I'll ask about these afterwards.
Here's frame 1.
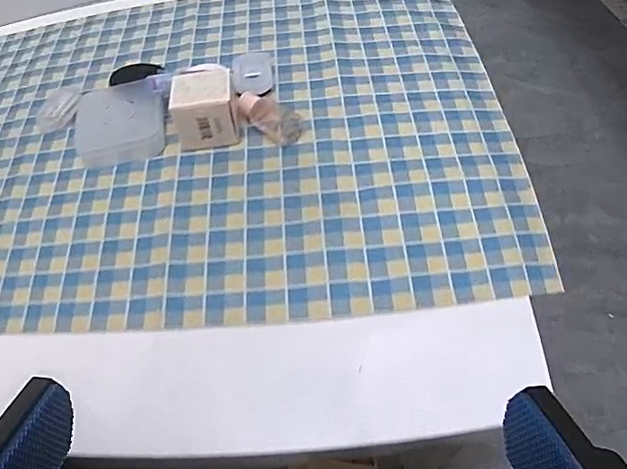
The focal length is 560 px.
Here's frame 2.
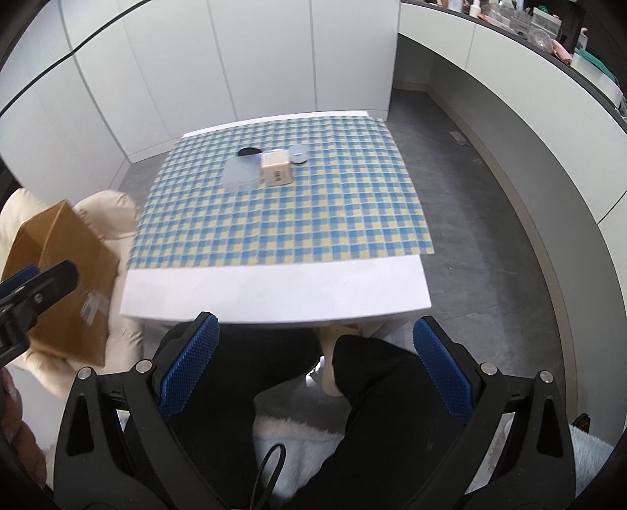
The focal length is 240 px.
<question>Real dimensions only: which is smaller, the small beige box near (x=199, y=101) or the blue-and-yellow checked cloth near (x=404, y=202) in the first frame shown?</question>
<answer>The small beige box.</answer>
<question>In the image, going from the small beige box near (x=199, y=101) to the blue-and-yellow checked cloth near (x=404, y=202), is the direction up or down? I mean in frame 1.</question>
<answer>Down.</answer>
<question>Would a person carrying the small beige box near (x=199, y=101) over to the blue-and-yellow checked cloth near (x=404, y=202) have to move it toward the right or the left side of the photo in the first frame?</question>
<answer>Right.</answer>
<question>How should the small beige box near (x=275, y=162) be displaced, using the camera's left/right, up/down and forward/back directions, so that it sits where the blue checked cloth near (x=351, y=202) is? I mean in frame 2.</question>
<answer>Right by 13.7 cm, down by 7.3 cm and forward by 1.1 cm.</answer>
